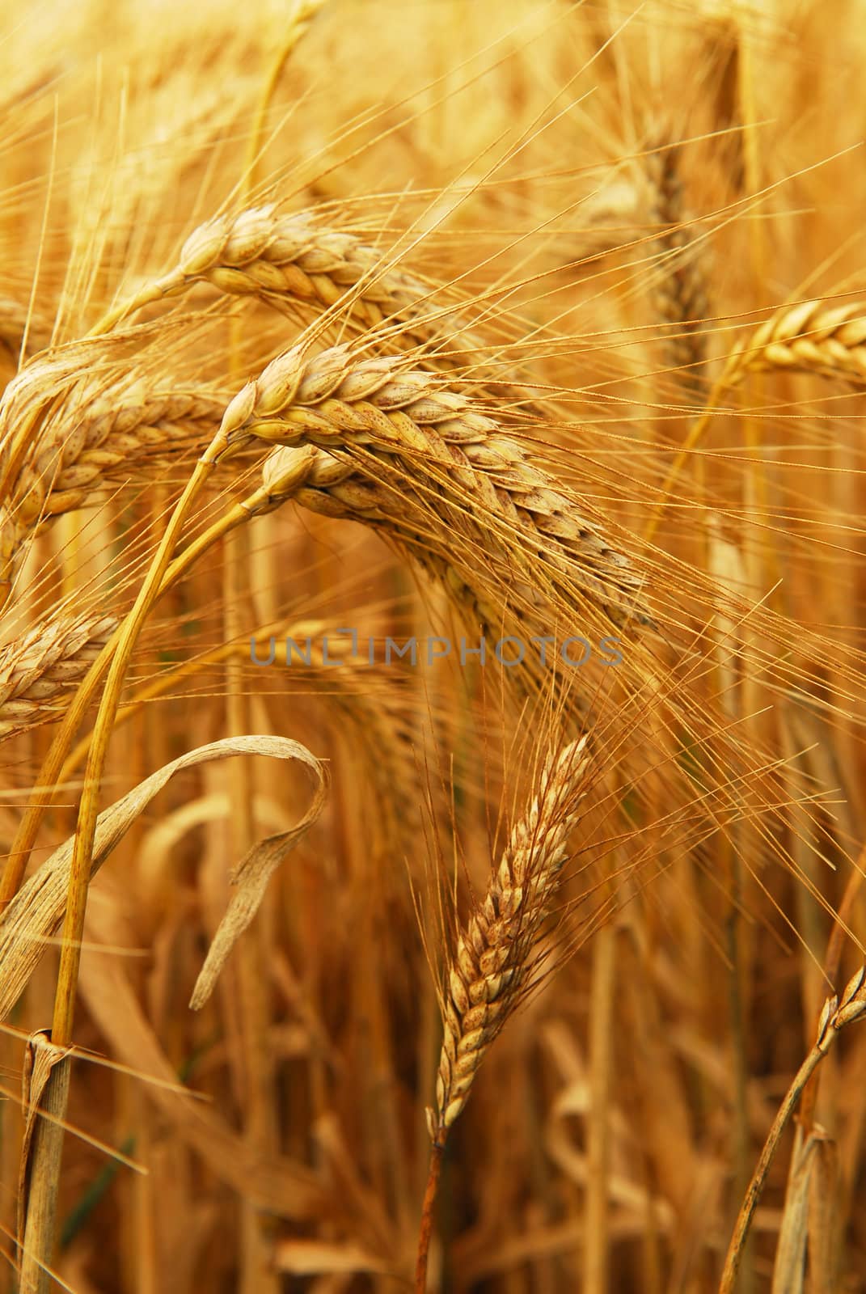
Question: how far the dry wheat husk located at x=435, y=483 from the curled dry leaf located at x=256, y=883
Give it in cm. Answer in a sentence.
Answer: That's roughly 8.1 centimeters.

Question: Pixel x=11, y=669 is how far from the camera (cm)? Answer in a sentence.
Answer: It's roughly 24.8 centimeters from the lens.

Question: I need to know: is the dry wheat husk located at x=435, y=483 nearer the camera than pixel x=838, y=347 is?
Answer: yes

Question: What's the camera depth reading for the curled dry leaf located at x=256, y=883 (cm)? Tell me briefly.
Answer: About 26.8 centimeters from the camera.

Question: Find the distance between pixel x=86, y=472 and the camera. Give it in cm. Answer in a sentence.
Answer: It's roughly 26.8 centimeters from the lens.

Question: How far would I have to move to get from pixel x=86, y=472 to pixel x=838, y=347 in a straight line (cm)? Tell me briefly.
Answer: ~15.5 centimeters

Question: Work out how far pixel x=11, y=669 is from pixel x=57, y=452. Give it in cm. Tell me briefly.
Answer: Around 4.0 centimeters, point to point.

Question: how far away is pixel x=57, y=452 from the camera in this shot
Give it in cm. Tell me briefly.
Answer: Estimated at 25.8 centimeters.

